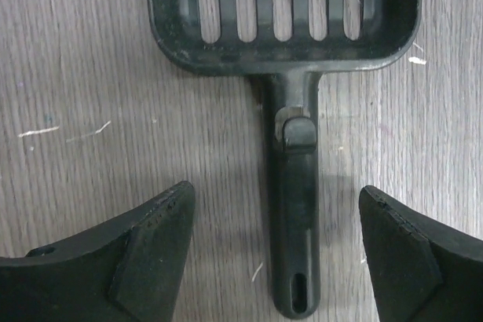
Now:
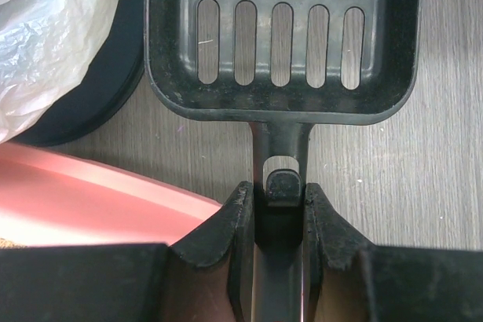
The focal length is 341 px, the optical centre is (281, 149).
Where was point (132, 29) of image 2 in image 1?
out of view
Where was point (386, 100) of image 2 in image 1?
moved
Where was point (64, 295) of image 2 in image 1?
on the gripper
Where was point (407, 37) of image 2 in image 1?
moved
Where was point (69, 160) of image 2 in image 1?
out of view
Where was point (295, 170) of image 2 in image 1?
moved
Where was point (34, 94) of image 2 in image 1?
out of view
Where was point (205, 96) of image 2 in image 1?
moved
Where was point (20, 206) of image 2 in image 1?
out of view
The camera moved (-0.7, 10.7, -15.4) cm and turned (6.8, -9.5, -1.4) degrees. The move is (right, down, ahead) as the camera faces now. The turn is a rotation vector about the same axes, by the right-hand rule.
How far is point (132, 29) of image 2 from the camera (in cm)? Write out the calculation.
Match in image 1: out of view, so can't triangulate
Estimated depth ≈ 30.3 cm
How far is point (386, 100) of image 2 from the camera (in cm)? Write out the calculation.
Match in image 1: it moved, so can't triangulate
Estimated depth ≈ 13.4 cm
